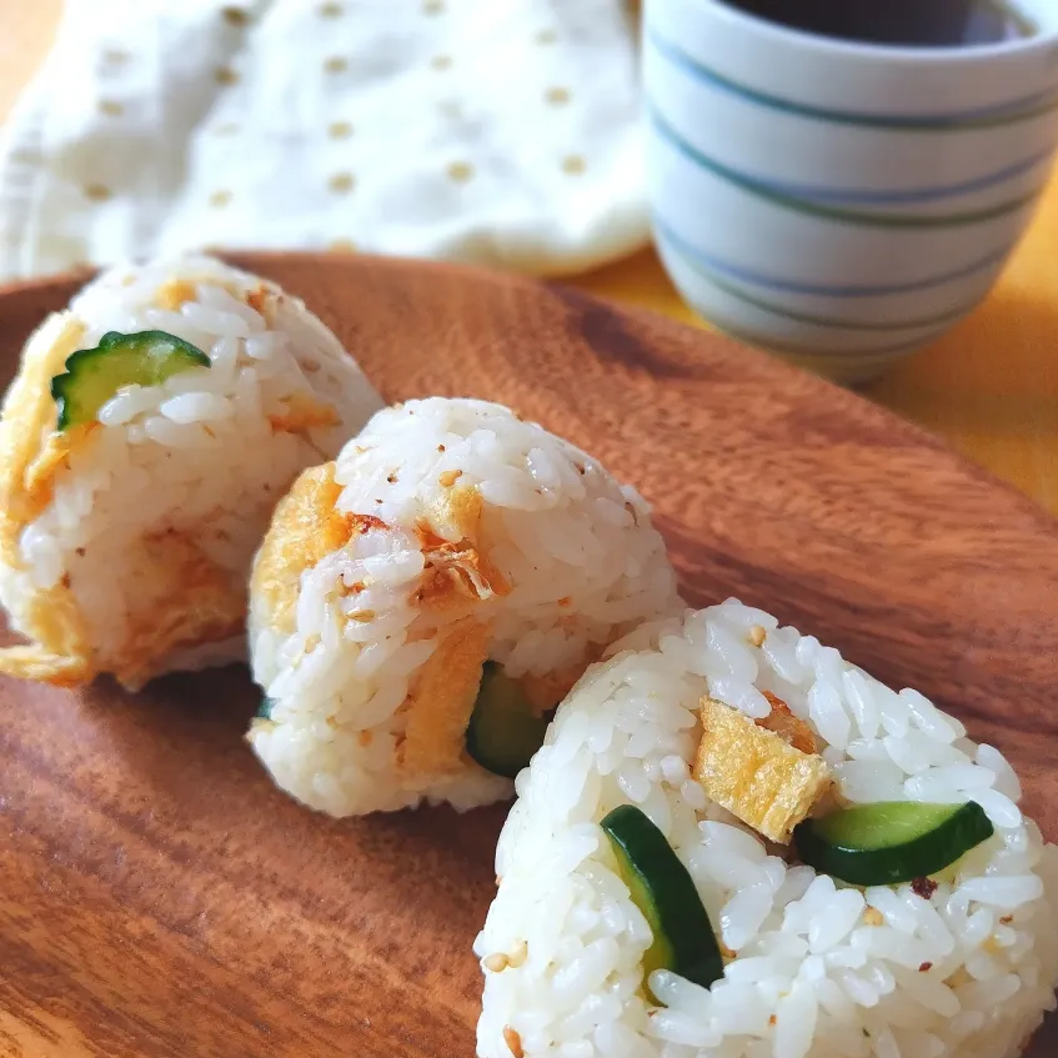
How far is it from the surface at (738,224) over to the rice ball near (755,906)? I need it in inches. Answer: ~5.3 inches
Now determine: the fried tofu piece near (297,543) or the surface at (1013,204), which is farther from the camera? Answer: The surface at (1013,204) is further.
Estimate the camera's range to the rice ball near (755,906). I need it in inches. Answer: Somewhere near 9.4 inches.
For this image, determine the depth of the cucumber slice near (892,840). I need it in inches. Answer: Roughly 9.4 inches.
Checking: how far is the surface at (165,437) from my camera right now? I need it in inches. Answer: 10.7 inches or so.
How far back from the lens is the surface at (927,765)? I need it in inches. Answer: The camera is 9.8 inches from the surface at (927,765).
What is the distance between the camera and the surface at (738,224)? I need it in inches. Answer: The depth is 12.9 inches.
